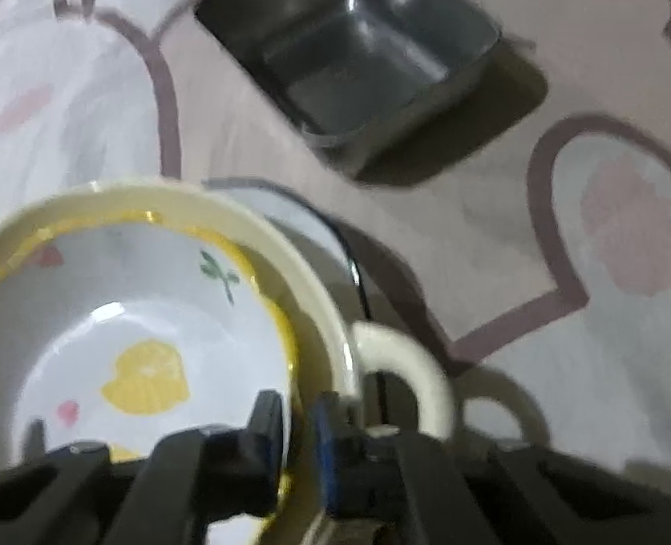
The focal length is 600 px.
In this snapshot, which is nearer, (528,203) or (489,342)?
(489,342)

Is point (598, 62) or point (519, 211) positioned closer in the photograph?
point (519, 211)

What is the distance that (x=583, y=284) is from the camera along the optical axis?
22.9 centimetres

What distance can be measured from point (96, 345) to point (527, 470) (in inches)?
7.21

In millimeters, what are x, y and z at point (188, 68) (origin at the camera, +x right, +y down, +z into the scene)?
(-84, -118, 323)

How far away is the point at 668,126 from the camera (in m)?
0.253

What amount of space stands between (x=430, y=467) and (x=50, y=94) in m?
0.351

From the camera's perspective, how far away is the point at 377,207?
261 mm

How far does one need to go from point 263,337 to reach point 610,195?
0.540 feet

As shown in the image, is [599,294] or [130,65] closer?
[599,294]

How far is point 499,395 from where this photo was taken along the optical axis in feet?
0.713

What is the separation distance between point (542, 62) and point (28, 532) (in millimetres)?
299

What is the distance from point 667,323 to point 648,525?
0.593ft

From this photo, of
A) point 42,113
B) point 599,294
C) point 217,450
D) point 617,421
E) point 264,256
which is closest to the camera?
point 217,450

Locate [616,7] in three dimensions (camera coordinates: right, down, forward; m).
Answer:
(0.162, -0.150, 0.290)

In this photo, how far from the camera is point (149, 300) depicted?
21.8 centimetres

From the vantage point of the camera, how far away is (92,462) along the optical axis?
81 mm

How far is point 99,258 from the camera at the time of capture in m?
0.215

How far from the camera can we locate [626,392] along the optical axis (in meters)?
0.208

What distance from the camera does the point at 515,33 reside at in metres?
0.292

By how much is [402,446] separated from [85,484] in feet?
0.165

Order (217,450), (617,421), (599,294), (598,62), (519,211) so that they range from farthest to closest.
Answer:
(598,62) > (519,211) > (599,294) > (617,421) > (217,450)

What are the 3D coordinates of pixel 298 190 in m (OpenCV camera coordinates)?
(-0.017, -0.038, 0.273)
